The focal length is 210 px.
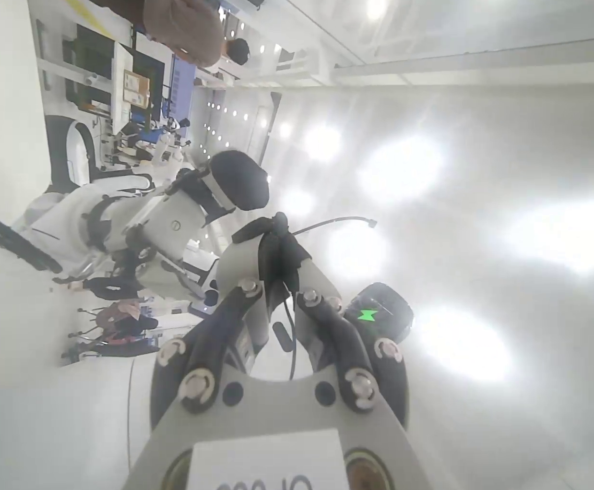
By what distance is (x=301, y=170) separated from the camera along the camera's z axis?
410.2 cm

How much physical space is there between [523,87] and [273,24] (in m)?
2.475

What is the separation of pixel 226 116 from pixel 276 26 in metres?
4.832

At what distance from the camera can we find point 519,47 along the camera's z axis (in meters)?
1.492

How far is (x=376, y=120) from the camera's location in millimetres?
2745

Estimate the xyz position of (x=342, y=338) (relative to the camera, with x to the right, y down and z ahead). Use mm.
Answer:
(16, 33, 77)

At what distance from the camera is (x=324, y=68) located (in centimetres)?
285.6

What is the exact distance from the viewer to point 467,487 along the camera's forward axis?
183.0 centimetres

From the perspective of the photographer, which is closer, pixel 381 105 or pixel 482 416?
pixel 482 416

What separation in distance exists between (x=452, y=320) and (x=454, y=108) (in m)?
1.937

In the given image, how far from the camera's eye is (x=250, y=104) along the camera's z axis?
5.732 metres

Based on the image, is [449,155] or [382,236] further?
[382,236]

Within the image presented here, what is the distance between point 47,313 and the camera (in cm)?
208.4

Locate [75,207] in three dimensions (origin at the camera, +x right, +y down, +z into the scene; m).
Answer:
(-0.255, -0.043, 0.230)

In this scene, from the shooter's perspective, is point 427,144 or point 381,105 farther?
point 381,105

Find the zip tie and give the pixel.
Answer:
[332, 221]

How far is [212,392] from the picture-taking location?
6.0 cm

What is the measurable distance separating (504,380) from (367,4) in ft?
12.222
